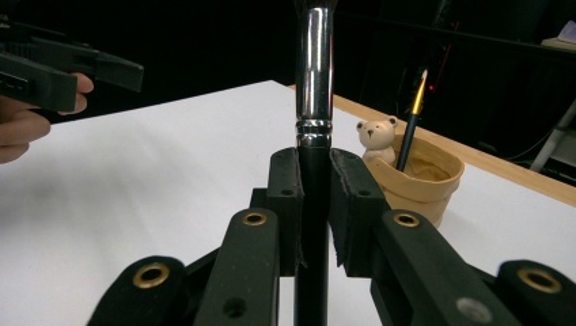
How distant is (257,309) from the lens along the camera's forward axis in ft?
0.148

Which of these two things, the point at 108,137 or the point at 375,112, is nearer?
the point at 108,137

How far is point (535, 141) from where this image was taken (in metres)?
1.513

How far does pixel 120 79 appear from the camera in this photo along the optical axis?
262 mm

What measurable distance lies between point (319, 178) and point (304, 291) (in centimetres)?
3.4

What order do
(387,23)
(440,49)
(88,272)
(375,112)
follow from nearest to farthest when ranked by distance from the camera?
(88,272) < (375,112) < (387,23) < (440,49)

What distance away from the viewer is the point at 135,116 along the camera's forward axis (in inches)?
17.96

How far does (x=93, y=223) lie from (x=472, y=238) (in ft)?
1.140

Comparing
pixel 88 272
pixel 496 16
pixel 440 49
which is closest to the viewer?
pixel 88 272

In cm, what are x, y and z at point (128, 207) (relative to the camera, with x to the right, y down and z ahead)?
(-15.5, 4.3, 28.7)

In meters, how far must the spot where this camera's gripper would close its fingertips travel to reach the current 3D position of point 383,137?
0.136

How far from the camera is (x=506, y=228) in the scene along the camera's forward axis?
0.932ft

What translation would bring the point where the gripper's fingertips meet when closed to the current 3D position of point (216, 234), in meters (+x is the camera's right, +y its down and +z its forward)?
(-0.072, 0.057, 0.150)

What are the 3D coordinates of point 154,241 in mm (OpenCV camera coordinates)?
(-115, 67, 253)

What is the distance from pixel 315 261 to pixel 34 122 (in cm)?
27.5

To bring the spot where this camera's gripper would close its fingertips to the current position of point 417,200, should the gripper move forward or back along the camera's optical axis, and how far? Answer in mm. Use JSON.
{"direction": "forward", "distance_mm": 108}

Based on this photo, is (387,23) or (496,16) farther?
(496,16)

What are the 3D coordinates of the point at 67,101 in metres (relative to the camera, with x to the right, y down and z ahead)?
(-0.127, -0.036, 0.170)

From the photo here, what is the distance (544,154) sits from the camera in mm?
1304

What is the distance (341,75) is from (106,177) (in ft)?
4.437

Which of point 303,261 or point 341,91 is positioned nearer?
point 303,261

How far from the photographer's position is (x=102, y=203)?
289mm

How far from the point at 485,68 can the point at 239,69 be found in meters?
1.226

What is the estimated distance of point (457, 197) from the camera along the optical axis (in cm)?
32.4

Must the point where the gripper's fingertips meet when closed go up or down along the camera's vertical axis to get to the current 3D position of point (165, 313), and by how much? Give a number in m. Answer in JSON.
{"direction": "down", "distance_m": 0.017}

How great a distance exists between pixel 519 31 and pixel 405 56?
0.496 meters

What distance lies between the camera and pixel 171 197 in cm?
30.2
